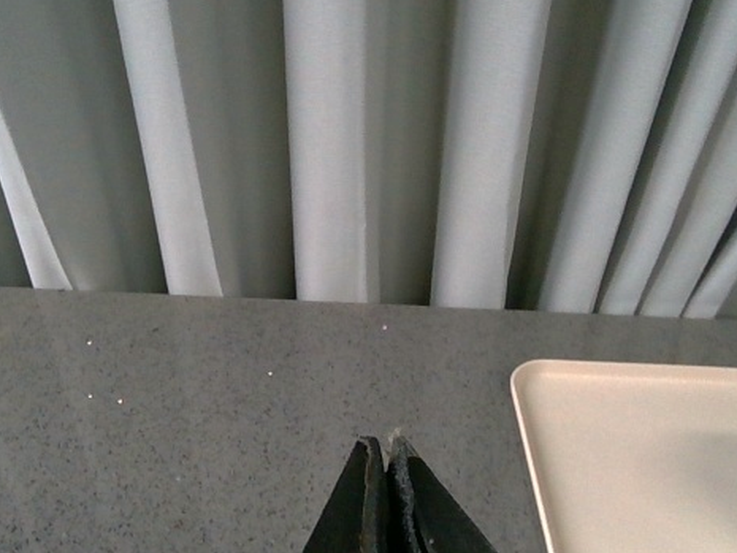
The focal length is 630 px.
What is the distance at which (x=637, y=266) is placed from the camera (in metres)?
0.581

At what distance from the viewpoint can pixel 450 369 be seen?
0.528m

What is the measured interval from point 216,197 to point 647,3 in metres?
0.357

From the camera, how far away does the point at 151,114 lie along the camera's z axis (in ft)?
1.667

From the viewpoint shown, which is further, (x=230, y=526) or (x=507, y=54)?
(x=507, y=54)

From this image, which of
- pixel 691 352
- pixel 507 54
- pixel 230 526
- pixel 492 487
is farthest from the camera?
pixel 691 352

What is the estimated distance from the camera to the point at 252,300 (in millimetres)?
618

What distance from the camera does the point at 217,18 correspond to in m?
0.488

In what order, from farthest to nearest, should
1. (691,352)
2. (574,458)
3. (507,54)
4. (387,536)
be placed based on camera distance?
(691,352), (507,54), (574,458), (387,536)

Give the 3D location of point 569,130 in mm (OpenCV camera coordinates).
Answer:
(167, -121, 550)

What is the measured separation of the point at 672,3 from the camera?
45.4 centimetres

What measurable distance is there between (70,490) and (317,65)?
1.152 ft

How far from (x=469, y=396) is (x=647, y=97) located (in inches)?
10.21

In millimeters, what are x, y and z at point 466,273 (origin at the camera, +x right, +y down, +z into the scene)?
(90, -2, 596)

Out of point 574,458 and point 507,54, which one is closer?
point 574,458

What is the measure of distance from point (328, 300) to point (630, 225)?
0.278 m

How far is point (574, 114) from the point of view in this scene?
542 mm

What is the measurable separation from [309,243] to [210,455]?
228 mm

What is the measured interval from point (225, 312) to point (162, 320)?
0.059m

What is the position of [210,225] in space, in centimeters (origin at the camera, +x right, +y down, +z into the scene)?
(-14.2, -4.5, 56.1)

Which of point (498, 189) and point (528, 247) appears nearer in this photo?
point (498, 189)

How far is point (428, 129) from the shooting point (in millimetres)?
552

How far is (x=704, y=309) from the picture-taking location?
610mm
